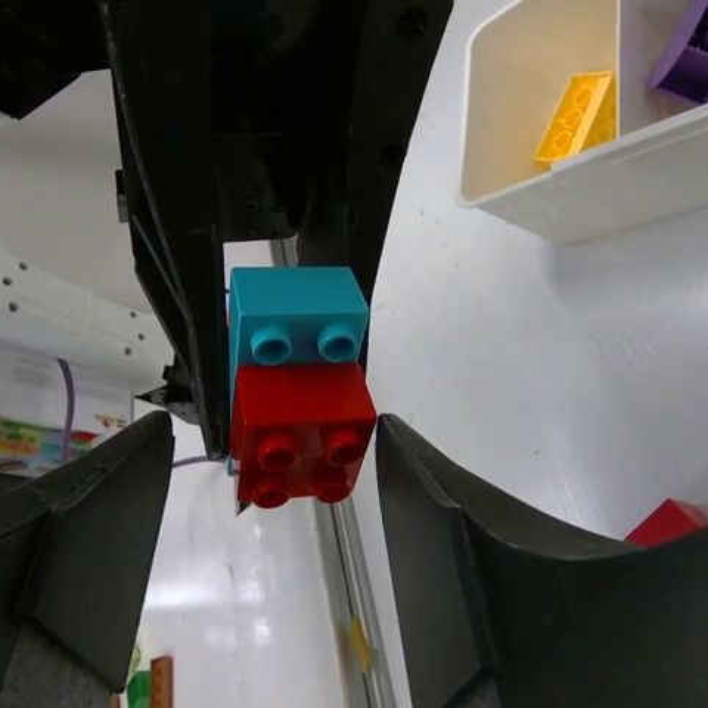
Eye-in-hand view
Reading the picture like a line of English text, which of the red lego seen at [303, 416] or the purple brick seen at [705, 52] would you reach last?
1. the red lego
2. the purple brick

2

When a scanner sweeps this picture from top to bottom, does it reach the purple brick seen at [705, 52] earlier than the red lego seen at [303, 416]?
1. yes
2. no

1

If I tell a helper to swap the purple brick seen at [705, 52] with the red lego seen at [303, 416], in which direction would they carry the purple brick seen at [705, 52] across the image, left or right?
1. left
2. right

1

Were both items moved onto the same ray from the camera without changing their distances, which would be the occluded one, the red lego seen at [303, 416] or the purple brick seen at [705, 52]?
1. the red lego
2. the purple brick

2

